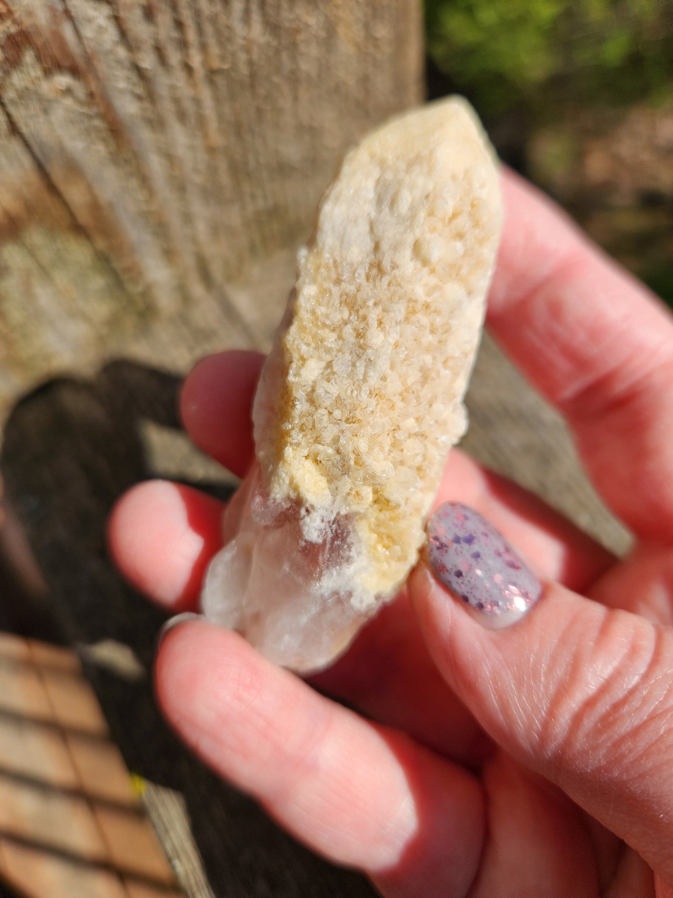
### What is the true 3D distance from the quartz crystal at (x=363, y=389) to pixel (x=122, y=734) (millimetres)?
65mm.

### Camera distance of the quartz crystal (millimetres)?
94mm.

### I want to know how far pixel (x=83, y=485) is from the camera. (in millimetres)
134mm.

